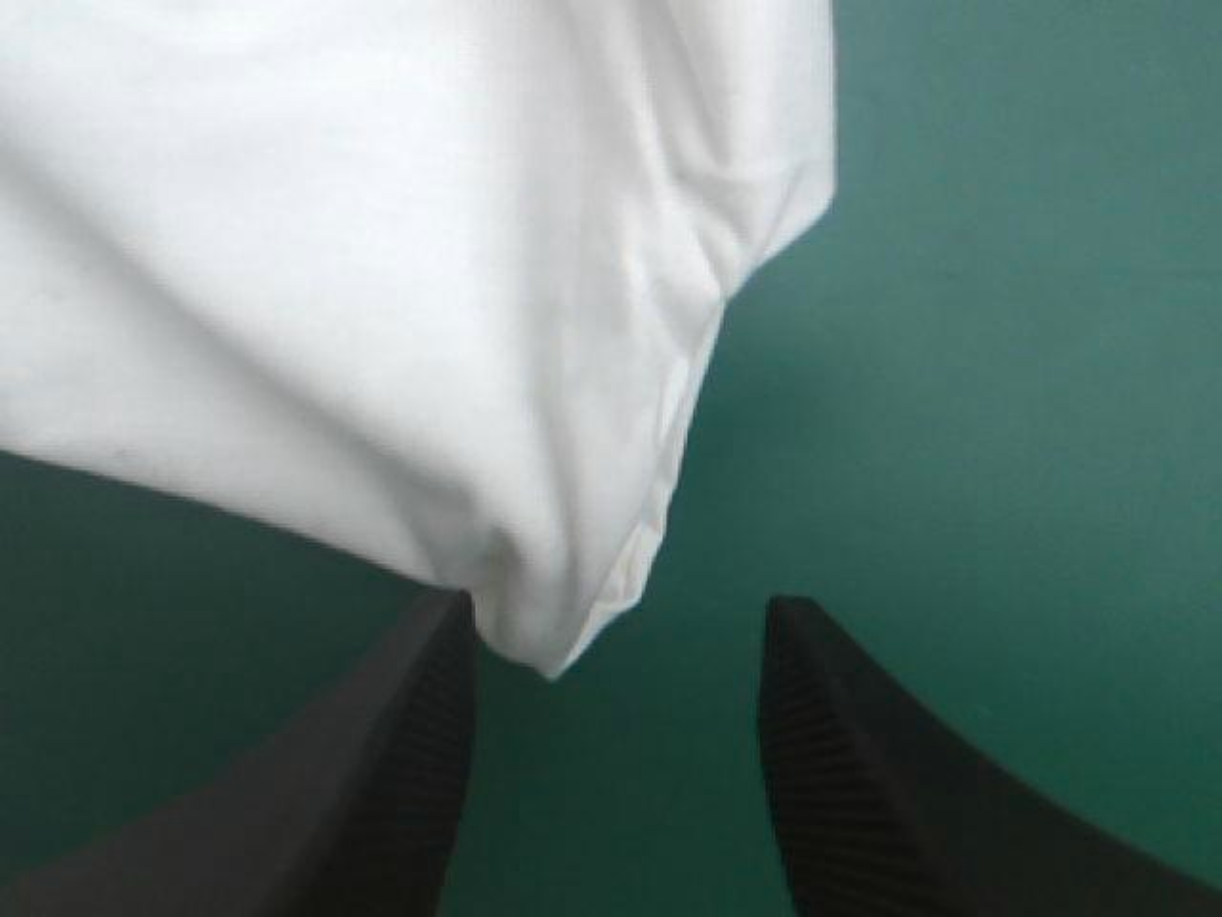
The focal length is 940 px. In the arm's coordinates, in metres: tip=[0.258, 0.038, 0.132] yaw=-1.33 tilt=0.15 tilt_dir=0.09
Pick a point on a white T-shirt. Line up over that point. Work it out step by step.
White T-shirt: pixel (371, 276)
Where the gripper would land: (612, 570)
Gap right in the image ≈ -0.039 m
Gap up in the image ≈ 0.045 m
Image right, in the arm's axes = (cos(yaw), sin(yaw)) = (cos(-1.33), sin(-1.33)) = (0.238, -0.971)
Image up, in the arm's axes = (-sin(yaw), cos(yaw)) = (0.971, 0.238)
Move = gap right × image right + gap up × image up = -0.039 × (0.238, -0.971) + 0.045 × (0.971, 0.238) = (0.034, 0.049) m
Target = tip + move = (0.258, 0.038) + (0.034, 0.049) = (0.292, 0.087) m
Distance to move = √(0.034² + 0.049²) = 0.060 m
Lined up before moving (within 0.02 m)? 0.060 ≥ 0.02, so no
